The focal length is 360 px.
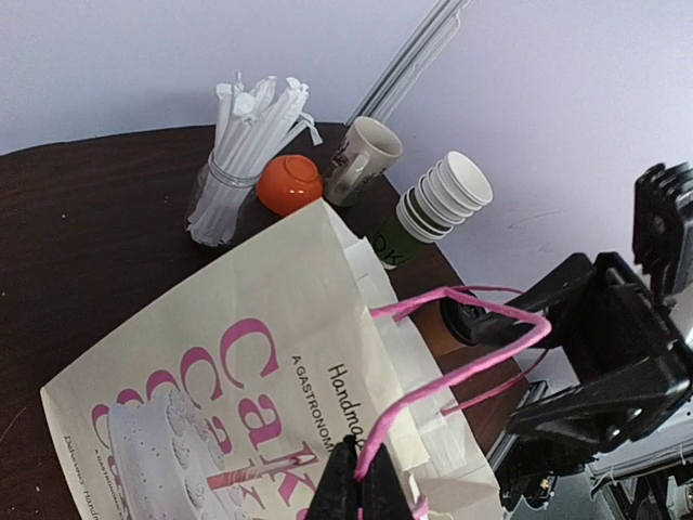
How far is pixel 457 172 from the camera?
0.459 m

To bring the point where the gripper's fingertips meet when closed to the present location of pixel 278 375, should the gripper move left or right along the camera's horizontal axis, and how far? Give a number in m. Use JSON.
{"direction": "left", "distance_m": 0.034}

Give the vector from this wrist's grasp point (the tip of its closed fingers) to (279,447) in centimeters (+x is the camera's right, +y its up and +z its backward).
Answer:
(-3.4, -2.3, -4.7)

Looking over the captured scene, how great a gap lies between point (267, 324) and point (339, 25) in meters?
0.589

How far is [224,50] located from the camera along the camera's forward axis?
0.455m

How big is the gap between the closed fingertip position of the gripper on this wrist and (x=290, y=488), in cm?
6.5

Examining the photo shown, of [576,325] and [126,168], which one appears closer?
[576,325]

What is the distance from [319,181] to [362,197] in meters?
0.138

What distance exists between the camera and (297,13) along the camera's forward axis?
467 millimetres

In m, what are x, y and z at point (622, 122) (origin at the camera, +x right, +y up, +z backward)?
(0.451, 0.251, -0.472)

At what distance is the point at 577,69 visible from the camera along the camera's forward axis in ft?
1.622

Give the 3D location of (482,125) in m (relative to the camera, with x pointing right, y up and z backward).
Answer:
(0.247, 0.286, -0.650)

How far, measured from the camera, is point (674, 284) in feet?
0.389

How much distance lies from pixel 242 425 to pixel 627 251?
657mm

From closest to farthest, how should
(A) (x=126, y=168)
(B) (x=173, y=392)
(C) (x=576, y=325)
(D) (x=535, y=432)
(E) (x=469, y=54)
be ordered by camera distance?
(D) (x=535, y=432)
(B) (x=173, y=392)
(C) (x=576, y=325)
(A) (x=126, y=168)
(E) (x=469, y=54)

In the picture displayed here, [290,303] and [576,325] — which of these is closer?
[290,303]

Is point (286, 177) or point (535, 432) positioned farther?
point (286, 177)

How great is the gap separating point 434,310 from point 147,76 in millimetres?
527

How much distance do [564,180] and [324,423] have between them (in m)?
0.627

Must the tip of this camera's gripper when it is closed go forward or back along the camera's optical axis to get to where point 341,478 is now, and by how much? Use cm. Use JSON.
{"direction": "back", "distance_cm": 2.2}

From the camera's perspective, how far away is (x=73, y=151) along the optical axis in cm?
38.5

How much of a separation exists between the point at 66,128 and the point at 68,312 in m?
0.278

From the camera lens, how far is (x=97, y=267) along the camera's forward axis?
0.341 m

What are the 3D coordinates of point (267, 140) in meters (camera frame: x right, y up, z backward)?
(-0.088, 0.128, -0.337)

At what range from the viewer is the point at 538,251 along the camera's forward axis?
0.640 metres

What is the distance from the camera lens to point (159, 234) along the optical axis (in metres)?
0.408

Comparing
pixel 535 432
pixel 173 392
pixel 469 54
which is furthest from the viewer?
pixel 469 54
